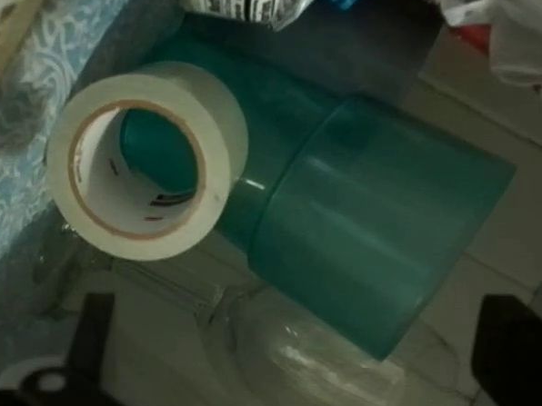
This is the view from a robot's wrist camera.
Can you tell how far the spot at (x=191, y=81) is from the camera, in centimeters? 20.8
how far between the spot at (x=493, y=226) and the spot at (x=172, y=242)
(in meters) 0.314
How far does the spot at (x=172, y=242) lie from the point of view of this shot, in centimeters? 20.0
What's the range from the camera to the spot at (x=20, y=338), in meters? 0.290
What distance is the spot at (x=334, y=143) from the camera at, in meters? 0.240
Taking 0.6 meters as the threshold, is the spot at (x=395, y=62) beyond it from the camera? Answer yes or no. No.
